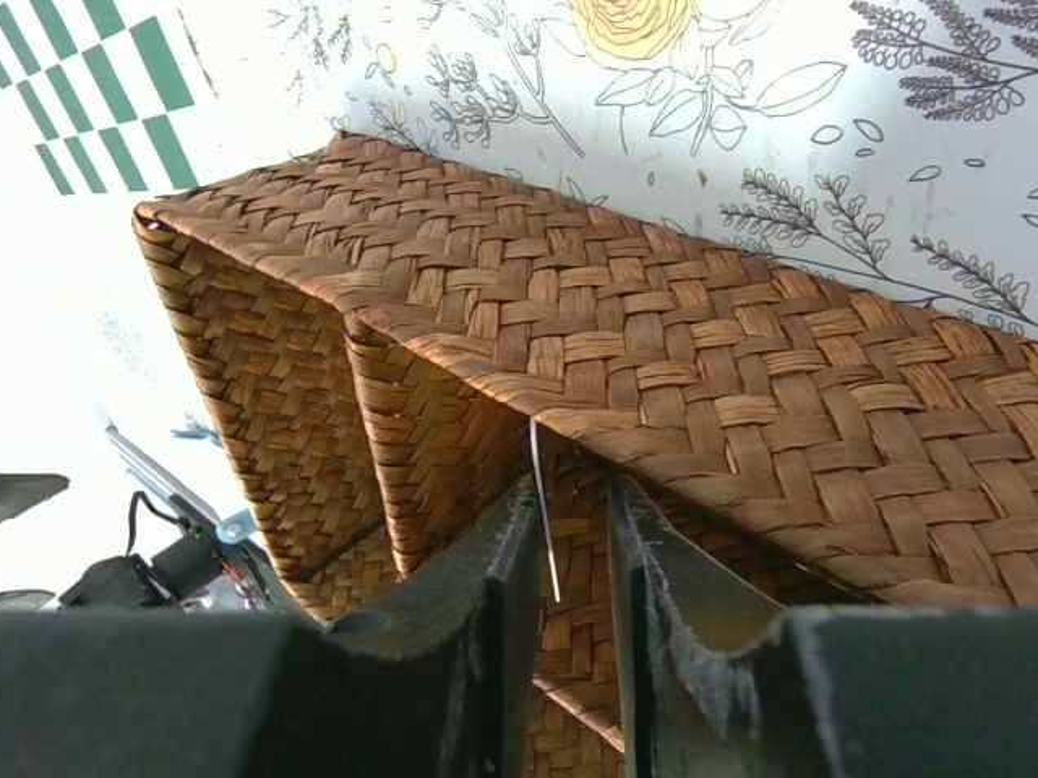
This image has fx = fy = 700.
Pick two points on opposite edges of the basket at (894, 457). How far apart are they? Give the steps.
True size: about 12.5 cm
Edge pixels: (544, 693), (688, 237)
Size in pixels = sqrt((688 - 544)^2 + (693 - 237)^2) = 478 px
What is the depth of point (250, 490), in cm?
28.2
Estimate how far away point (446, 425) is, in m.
0.191
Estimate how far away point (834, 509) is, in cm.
11.1
